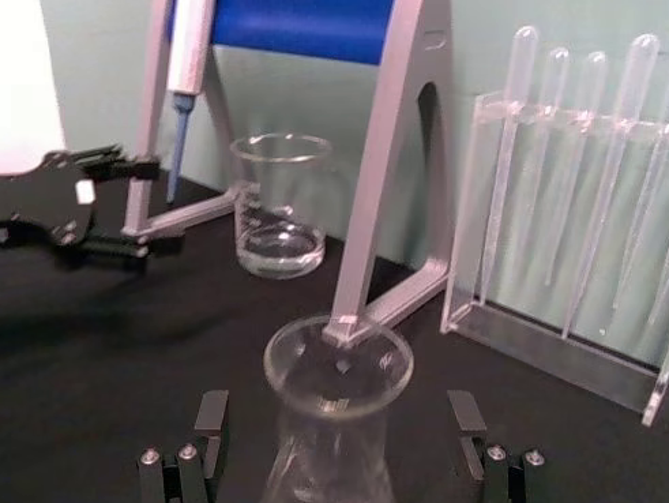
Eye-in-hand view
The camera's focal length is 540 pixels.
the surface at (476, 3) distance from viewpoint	412 millimeters
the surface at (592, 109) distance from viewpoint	336 millimeters
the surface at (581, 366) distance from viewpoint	400 millimeters
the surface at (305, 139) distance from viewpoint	522 millimeters
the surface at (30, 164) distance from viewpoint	965 millimeters
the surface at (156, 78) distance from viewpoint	500 millimeters
